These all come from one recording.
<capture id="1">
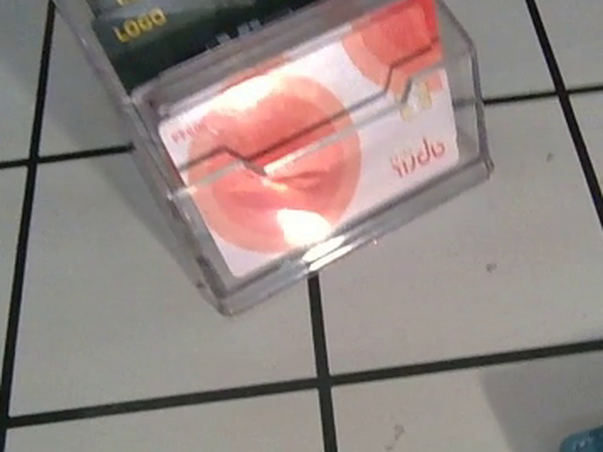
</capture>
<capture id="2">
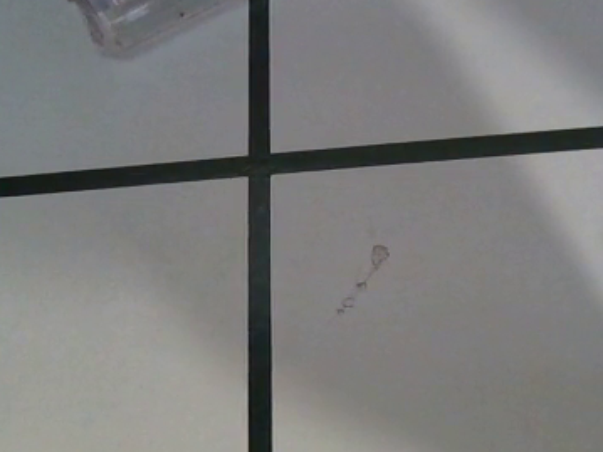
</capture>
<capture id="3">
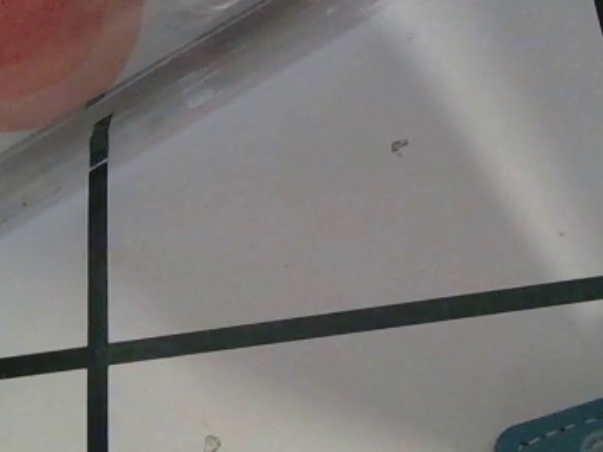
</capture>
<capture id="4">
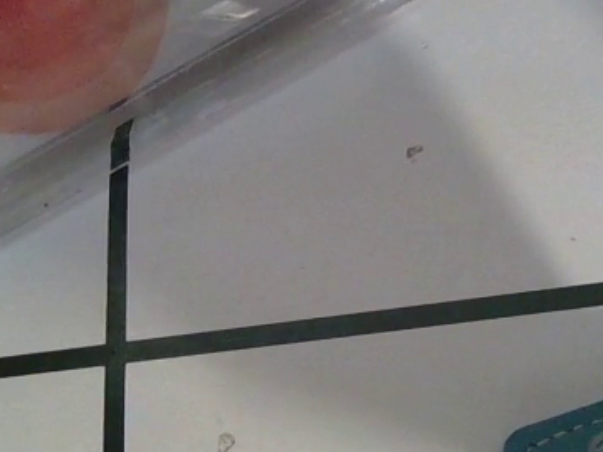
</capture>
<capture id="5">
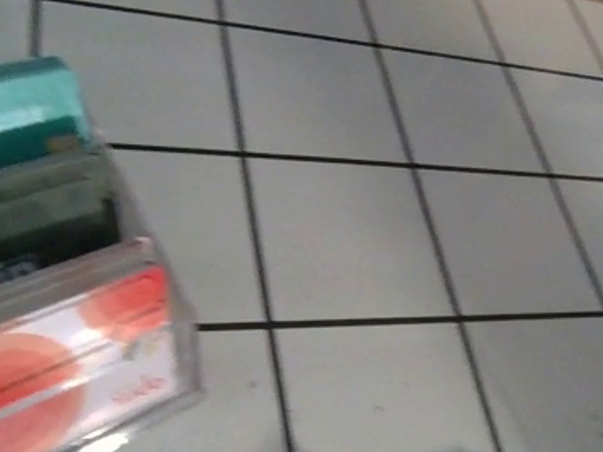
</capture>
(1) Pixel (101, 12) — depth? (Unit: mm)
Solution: 388
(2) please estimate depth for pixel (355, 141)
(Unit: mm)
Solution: 386
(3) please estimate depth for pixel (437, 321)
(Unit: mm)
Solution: 329
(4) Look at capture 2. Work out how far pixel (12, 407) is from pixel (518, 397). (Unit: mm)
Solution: 83
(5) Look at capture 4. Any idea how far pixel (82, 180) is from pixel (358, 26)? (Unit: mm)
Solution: 62
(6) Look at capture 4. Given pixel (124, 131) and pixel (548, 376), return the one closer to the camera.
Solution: pixel (548, 376)
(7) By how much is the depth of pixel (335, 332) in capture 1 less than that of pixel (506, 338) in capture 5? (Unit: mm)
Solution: 126
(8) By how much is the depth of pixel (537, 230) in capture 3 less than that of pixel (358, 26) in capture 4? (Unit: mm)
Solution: 25
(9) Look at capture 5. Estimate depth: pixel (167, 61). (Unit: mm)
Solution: 381
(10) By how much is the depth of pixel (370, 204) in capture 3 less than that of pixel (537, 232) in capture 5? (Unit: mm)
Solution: 266
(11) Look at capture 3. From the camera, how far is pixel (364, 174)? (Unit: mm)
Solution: 121
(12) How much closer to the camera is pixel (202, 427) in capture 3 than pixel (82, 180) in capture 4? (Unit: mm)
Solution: 25
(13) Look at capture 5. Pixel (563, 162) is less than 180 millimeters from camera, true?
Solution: No.
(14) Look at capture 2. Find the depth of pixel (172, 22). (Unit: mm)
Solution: 131
